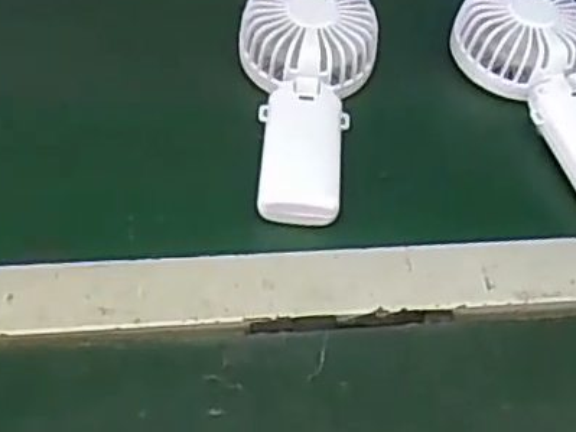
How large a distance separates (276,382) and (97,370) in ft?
0.279

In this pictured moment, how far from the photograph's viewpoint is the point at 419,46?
21.99 inches

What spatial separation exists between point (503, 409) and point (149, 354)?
0.174 metres

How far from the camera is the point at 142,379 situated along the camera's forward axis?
39.4 cm

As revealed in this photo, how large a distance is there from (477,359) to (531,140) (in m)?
0.167

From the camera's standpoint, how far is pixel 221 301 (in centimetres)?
41.9

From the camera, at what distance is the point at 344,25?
51.2cm

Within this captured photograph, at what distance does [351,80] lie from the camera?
51.3 cm

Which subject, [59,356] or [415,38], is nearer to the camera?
[59,356]

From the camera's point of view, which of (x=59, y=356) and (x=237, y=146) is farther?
(x=237, y=146)

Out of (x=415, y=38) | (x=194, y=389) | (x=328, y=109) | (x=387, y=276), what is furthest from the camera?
(x=415, y=38)

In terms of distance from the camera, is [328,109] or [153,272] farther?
[328,109]

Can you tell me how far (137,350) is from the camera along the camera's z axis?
402 millimetres

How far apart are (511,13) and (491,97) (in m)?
0.055

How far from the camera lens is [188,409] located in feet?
1.274

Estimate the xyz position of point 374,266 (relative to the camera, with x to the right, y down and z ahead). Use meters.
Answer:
(0.046, 0.027, 0.437)

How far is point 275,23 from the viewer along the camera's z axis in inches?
20.01

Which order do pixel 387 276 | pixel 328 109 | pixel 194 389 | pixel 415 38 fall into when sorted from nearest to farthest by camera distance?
pixel 194 389
pixel 387 276
pixel 328 109
pixel 415 38

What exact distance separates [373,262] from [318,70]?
13.1 centimetres

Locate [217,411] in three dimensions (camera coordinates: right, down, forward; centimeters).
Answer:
(-3.3, 9.1, 39.0)

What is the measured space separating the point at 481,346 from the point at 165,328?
0.161m

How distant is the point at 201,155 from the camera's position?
1.526ft

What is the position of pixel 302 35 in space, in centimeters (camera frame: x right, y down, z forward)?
(0.9, -11.0, 49.9)
